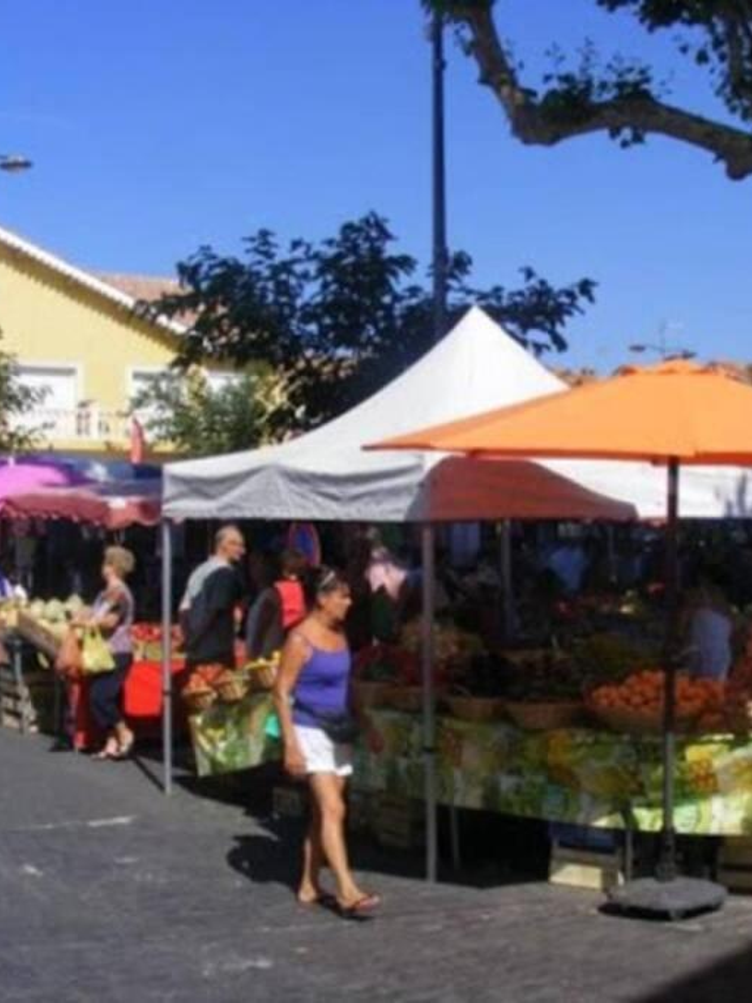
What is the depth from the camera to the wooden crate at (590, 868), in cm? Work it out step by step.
Opposite edges: (549, 865), (623, 875)
True size parallel to the image plane ≈ 38.5 cm
Apparent size = sqrt((623 - 549)^2 + (875 - 865)^2) = 75 px
Focal length ≈ 1800 px
Depth = focal length * true size / apparent size = 1800 * 38.5 / 75 = 924.0 cm
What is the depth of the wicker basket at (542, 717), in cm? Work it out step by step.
Opposite edges: (505, 711), (578, 711)
True size parallel to the image plane ≈ 36.9 cm
Apparent size = 578 - 505 = 73 px
Depth = focal length * true size / apparent size = 1800 * 36.9 / 73 = 909.9 cm
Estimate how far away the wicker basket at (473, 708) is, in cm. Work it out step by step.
Opposite edges: (446, 703), (500, 709)
True size parallel to the image plane ≈ 28.3 cm
Apparent size = sqrt((500 - 446)^2 + (709 - 703)^2) = 54 px
Depth = focal length * true size / apparent size = 1800 * 28.3 / 54 = 943.3 cm
